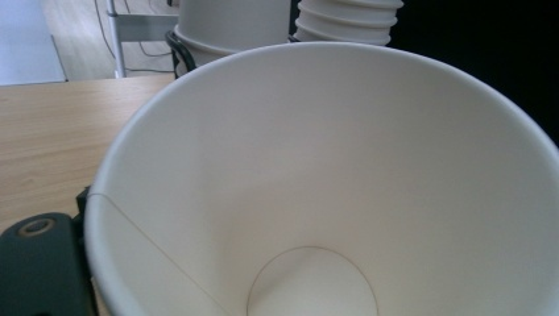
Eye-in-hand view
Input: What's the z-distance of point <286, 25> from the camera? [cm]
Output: approx. 20.6 cm
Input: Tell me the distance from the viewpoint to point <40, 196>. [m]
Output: approx. 0.230 m
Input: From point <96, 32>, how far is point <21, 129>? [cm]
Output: approx. 249.4 cm
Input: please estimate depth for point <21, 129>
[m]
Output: approx. 0.291 m
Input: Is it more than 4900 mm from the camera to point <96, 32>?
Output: no
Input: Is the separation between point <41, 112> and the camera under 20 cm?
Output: no
